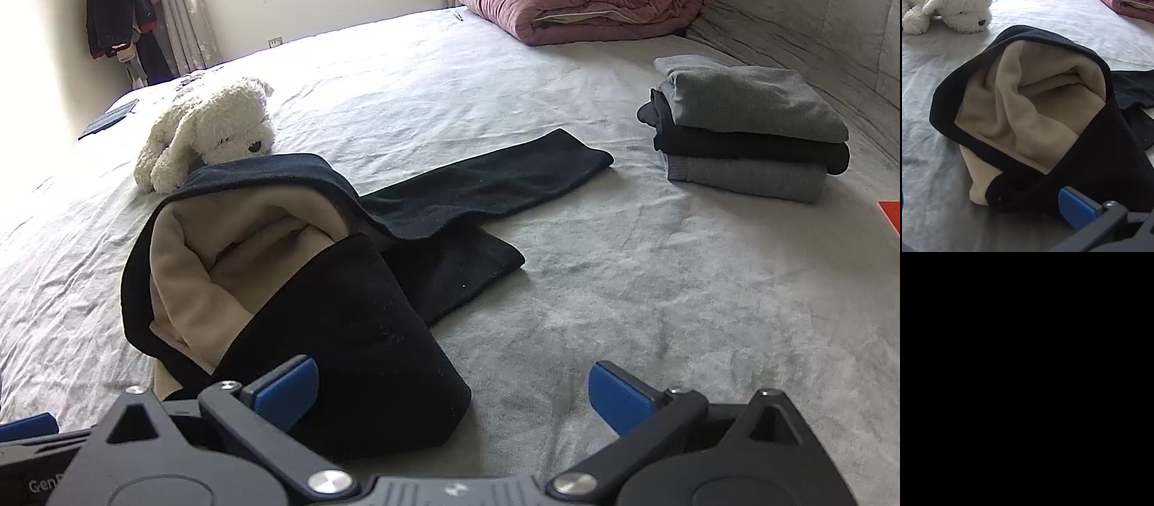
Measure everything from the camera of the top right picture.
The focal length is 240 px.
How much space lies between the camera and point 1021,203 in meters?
0.198

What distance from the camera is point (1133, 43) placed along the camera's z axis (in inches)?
23.48

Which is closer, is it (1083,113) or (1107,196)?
(1107,196)

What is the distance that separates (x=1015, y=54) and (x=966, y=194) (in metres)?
0.142

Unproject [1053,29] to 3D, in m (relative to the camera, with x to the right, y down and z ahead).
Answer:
(0.070, -0.237, 0.566)

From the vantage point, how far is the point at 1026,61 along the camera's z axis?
23.8 centimetres

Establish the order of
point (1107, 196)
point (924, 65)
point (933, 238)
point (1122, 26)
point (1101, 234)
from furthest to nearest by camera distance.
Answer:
point (1122, 26) > point (924, 65) > point (1107, 196) > point (933, 238) > point (1101, 234)

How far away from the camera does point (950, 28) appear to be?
0.496 m

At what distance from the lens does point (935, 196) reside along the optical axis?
0.705ft

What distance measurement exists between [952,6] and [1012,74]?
0.334m

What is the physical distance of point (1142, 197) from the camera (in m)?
0.219

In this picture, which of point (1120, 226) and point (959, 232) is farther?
point (959, 232)

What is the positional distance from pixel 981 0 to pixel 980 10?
2.4cm

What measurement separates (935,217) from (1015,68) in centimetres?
15.7

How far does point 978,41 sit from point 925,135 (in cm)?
27.6

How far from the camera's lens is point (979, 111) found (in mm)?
243

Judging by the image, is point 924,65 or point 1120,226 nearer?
point 1120,226

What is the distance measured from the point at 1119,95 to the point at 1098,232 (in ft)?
1.098

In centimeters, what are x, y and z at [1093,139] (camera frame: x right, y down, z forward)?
(6.4, 1.3, 22.9)

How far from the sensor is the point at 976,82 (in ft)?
0.786

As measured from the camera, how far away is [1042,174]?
0.217 meters

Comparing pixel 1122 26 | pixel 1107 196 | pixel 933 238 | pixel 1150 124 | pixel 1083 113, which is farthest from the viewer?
pixel 1122 26

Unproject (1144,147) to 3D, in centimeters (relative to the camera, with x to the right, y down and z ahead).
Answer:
(15.9, 2.8, 30.1)
